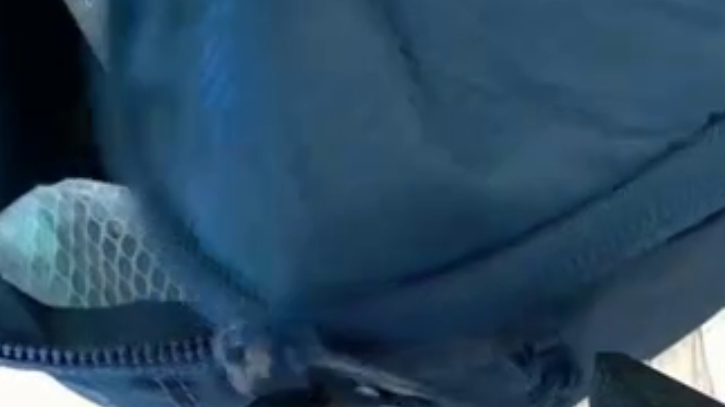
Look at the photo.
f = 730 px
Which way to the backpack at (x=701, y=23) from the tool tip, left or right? Right
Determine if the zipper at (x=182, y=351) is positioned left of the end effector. Yes
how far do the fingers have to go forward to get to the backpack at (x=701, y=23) 2.6 in
